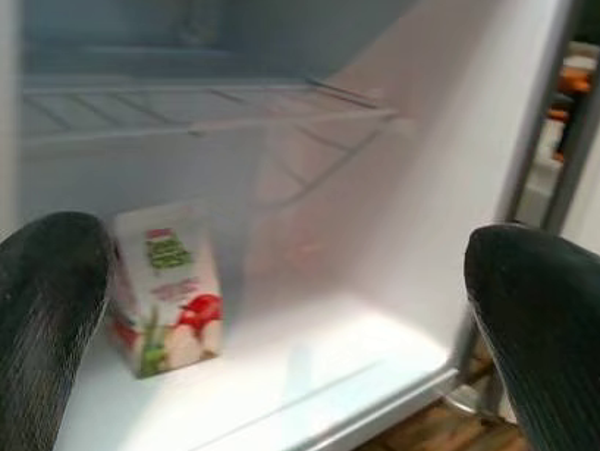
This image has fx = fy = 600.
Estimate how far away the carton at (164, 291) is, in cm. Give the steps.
Real span ≈ 11.4 cm
Opposite edges: (150, 207), (177, 369)
Span in the image = sqrt((177 - 150)^2 + (369 - 207)^2) = 164 px
Distance = focal length * real span / span in the image = 600 * 11.4 / 164 = 41.7 cm
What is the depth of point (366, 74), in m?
0.490
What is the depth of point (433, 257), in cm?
46.9
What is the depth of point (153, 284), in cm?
39.2
